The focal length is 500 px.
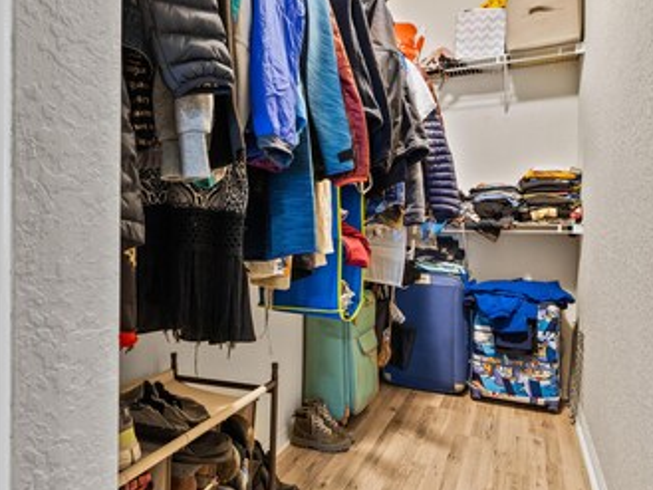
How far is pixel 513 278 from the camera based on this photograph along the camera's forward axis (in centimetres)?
321

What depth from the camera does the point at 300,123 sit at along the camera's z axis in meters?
0.89

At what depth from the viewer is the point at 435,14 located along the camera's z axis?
3.28 metres

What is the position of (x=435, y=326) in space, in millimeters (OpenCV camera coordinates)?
(576, 447, 2941)

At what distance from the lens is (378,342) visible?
2636 mm

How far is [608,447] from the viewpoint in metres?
1.78

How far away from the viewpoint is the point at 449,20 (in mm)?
3249

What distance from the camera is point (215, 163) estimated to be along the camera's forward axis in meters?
0.73

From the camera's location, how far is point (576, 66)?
9.79 ft

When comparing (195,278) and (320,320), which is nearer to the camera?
(195,278)

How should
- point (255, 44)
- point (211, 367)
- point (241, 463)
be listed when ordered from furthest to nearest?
1. point (211, 367)
2. point (241, 463)
3. point (255, 44)

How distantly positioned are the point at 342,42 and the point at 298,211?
1.45ft

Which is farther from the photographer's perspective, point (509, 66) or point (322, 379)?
point (509, 66)

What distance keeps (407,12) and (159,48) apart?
10.3ft

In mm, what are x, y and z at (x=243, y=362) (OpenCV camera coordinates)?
(-309, 410, 1765)

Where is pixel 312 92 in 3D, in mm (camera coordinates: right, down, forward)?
(-35, -295, 961)

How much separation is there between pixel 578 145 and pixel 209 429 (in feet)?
8.58

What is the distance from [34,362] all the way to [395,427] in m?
2.35

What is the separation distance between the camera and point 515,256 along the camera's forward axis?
10.5 ft

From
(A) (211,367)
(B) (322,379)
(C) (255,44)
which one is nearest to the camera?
(C) (255,44)

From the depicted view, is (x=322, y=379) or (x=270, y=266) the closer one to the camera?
(x=270, y=266)

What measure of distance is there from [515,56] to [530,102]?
30 centimetres

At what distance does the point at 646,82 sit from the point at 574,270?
76.2 inches
